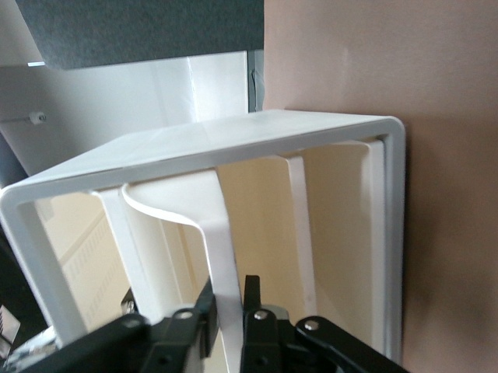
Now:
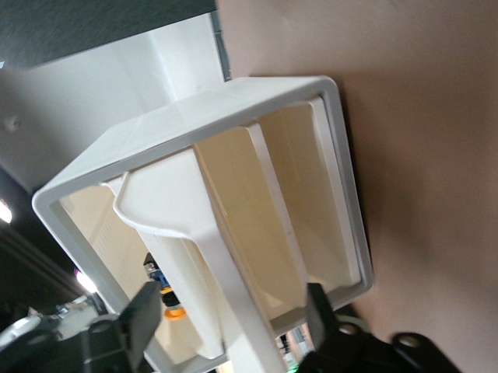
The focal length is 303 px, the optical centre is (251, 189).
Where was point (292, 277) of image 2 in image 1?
hidden
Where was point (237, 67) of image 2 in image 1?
[271, 100]
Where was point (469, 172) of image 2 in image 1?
out of view
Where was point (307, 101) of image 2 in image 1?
[363, 142]
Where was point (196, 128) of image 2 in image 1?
[226, 147]
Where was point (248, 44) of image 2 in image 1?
[291, 76]
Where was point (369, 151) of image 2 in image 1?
[433, 217]
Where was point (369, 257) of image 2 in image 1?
[400, 346]
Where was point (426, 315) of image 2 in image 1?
out of view
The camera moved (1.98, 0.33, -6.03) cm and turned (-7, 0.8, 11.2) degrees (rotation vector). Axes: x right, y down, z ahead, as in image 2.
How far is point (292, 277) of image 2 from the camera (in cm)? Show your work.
In image 1: hidden, so can't triangulate
Depth ≈ 38.4 cm
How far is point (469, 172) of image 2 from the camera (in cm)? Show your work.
In image 1: out of view, so can't triangulate
Depth ≈ 18.9 cm
